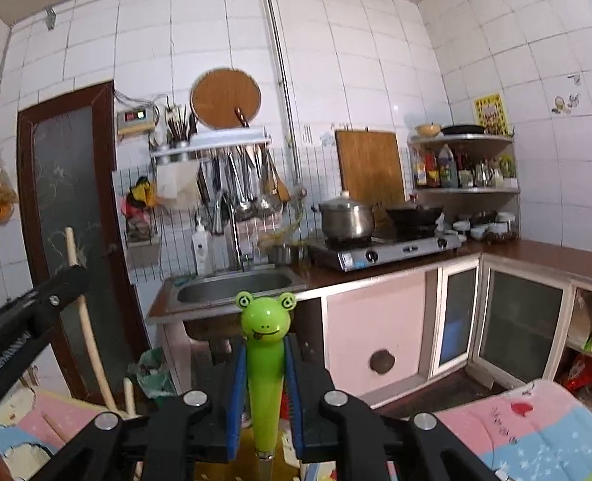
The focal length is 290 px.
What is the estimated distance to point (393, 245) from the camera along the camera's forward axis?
1.196m

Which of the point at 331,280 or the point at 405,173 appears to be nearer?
the point at 331,280

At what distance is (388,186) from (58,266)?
1956mm

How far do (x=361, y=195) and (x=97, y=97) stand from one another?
62.13 inches

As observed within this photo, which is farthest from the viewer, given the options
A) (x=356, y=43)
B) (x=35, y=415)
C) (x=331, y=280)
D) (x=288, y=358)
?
(x=356, y=43)

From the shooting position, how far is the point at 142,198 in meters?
1.119

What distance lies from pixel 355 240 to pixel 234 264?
60.7cm

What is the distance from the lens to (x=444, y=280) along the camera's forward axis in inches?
47.94

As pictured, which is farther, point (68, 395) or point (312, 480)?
point (68, 395)

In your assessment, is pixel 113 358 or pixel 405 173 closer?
pixel 113 358

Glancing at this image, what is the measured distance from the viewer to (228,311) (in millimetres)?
900

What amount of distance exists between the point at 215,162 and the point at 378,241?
84.2cm

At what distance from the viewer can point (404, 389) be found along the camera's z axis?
1.259 meters

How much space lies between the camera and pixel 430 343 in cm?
126.6

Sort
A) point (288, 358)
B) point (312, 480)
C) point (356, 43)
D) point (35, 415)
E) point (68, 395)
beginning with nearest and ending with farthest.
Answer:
point (288, 358)
point (312, 480)
point (35, 415)
point (68, 395)
point (356, 43)

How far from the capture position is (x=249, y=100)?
55.92 inches

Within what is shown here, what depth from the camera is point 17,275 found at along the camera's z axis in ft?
3.581

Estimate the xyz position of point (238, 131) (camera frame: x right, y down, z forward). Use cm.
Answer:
(-27.7, -56.0, 140.1)

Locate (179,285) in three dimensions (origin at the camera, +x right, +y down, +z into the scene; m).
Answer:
(-0.514, 0.193, 1.216)

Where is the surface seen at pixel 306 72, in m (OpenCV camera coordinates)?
(0.082, -0.982, 1.517)

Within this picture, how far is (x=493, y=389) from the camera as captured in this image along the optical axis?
1.185m

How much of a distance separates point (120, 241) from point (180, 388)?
832 mm

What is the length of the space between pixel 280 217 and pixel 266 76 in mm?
804
